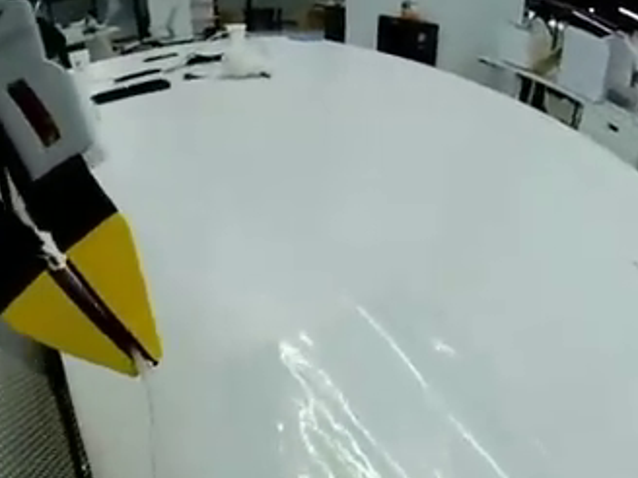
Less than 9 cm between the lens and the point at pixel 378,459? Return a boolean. False
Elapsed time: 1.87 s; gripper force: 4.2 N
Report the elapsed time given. 1.87 s
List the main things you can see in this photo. White table, gripper, dark tools, desks, dark cabinet
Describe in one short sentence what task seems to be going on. The gripper is held over a mostly empty tabletop, and no clear task can be made out.
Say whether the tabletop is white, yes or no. Yes
